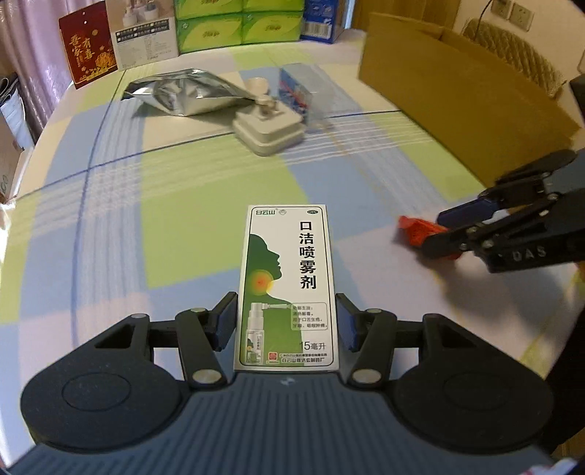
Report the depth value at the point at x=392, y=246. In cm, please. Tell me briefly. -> 22.0 cm.
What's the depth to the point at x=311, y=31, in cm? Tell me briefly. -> Its depth is about 50.2 cm.
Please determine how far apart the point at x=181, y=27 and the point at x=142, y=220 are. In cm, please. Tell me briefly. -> Looks like 43.8 cm.
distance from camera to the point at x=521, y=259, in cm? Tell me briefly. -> 10.6 cm.
